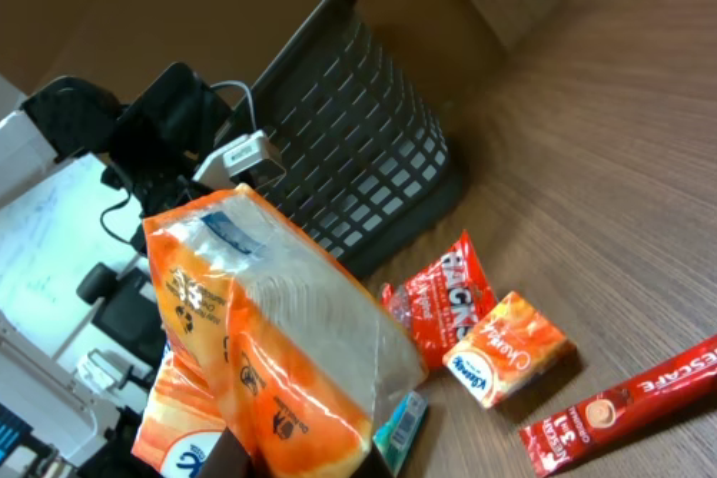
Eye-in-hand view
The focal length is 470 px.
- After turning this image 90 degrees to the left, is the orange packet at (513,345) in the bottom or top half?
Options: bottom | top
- top
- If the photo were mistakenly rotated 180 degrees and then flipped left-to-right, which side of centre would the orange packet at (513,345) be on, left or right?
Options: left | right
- right
